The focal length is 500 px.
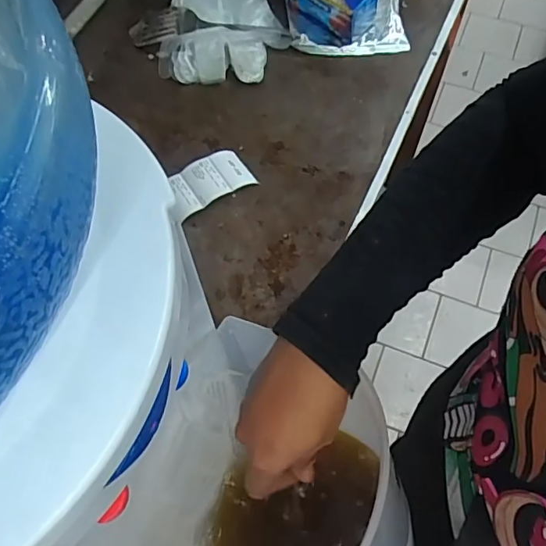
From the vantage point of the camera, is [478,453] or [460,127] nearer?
[478,453]

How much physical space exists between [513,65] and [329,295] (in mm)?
1816

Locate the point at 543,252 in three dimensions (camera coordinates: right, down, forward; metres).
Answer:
(0.136, -0.010, 0.251)

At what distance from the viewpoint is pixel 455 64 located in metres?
1.695

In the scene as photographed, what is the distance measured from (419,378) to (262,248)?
2.677 feet

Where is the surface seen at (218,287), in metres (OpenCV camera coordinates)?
(-0.063, 0.017, 0.584)

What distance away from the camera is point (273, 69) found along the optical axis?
2.374 feet

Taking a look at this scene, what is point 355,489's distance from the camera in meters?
0.441

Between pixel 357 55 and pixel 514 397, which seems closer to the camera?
pixel 514 397

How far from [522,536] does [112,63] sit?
0.728 m

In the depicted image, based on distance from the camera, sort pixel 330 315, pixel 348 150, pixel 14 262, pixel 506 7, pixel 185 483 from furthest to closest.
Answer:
1. pixel 506 7
2. pixel 348 150
3. pixel 185 483
4. pixel 330 315
5. pixel 14 262

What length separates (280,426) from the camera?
1.041ft

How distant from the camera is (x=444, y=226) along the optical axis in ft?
1.105

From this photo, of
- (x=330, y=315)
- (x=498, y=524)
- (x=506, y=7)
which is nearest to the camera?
(x=498, y=524)

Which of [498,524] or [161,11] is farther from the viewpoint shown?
[161,11]

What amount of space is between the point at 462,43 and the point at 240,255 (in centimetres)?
149.0

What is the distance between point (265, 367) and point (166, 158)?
41.0cm

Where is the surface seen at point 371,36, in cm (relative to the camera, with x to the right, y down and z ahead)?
(14.4, -34.6, 73.1)

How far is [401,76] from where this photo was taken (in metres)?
0.716

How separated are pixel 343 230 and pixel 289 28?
34.3cm

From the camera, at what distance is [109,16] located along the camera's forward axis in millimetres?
782

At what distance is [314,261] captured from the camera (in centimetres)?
59.3

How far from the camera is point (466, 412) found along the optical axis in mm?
342
